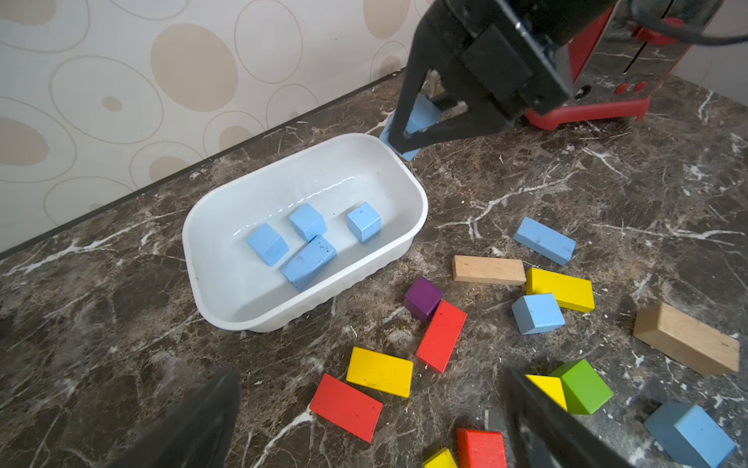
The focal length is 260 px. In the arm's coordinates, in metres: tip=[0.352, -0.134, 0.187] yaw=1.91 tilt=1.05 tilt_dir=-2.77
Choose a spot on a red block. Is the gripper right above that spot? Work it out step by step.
Red block: at (346, 406)
Where the gripper would land: (381, 401)
Gap right in the image ≈ -0.031 m
Gap up in the image ≈ -0.005 m
Image right, in the arm's axes = (cos(yaw), sin(yaw)) = (cos(1.91), sin(1.91)) = (-0.333, 0.943)
Image up, in the arm's axes = (-sin(yaw), cos(yaw)) = (-0.943, -0.333)
Move = gap right × image right + gap up × image up = -0.031 × (-0.333, 0.943) + (-0.005) × (-0.943, -0.333) = (0.015, -0.028) m
New position = tip + move = (0.352, -0.134) + (0.015, -0.028) = (0.367, -0.162) m
Distance to move = √(0.015² + (-0.028)²) = 0.032 m
Lined up (within 0.02 m)? 0.032 ≥ 0.02, so no
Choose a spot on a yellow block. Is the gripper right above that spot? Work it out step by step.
Yellow block: at (380, 371)
Where the gripper would land: (381, 401)
Gap right in the image ≈ -0.001 m
Gap up in the image ≈ 0.022 m
Image right, in the arm's axes = (cos(yaw), sin(yaw)) = (cos(1.91), sin(1.91)) = (-0.333, 0.943)
Image up, in the arm's axes = (-sin(yaw), cos(yaw)) = (-0.943, -0.333)
Move = gap right × image right + gap up × image up = -0.001 × (-0.333, 0.943) + 0.022 × (-0.943, -0.333) = (-0.020, -0.008) m
New position = tip + move = (0.352, -0.134) + (-0.020, -0.008) = (0.332, -0.142) m
Distance to move = √((-0.020)² + (-0.008)²) = 0.022 m
Lined up (within 0.02 m)? 0.022 ≥ 0.02, so no
